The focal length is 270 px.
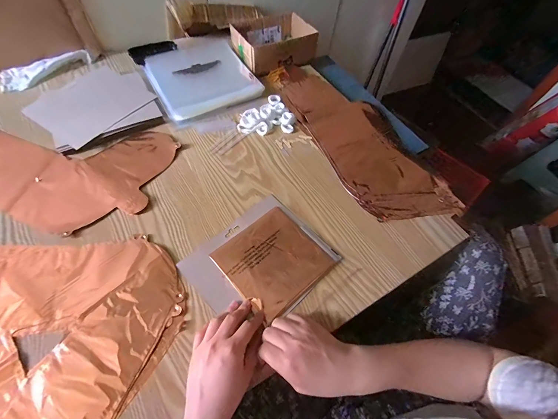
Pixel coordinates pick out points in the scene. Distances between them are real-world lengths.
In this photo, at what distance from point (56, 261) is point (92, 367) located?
0.544 feet

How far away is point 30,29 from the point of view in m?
0.582

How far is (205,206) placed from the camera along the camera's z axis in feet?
1.505

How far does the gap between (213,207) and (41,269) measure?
0.856 ft

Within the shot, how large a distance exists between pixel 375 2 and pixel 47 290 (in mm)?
1374

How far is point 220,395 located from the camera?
284 mm

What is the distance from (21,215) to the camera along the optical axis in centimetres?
43.1

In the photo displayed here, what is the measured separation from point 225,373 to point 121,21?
2.650ft

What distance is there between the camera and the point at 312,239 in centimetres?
43.5

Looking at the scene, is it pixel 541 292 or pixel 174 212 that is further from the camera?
pixel 541 292

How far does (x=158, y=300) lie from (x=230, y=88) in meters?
0.477

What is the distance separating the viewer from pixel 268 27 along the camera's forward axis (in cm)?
71.4

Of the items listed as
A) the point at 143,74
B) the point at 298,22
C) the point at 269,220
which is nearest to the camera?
the point at 269,220

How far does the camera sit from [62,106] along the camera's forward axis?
1.732 ft

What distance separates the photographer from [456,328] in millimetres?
459

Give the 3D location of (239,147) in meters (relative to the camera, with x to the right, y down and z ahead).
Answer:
(-0.080, -0.125, 0.535)

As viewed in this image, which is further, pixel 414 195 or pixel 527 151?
pixel 527 151

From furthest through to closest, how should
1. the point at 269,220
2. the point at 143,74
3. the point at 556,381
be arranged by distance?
1. the point at 143,74
2. the point at 269,220
3. the point at 556,381

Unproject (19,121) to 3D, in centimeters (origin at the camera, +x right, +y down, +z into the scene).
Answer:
(-52.3, -17.8, 53.5)

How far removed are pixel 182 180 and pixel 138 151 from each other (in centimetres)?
11.2

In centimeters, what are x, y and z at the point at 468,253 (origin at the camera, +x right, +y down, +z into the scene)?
(33.8, 7.9, 47.2)

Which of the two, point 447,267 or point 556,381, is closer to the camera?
point 556,381

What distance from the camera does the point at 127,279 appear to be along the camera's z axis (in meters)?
0.383
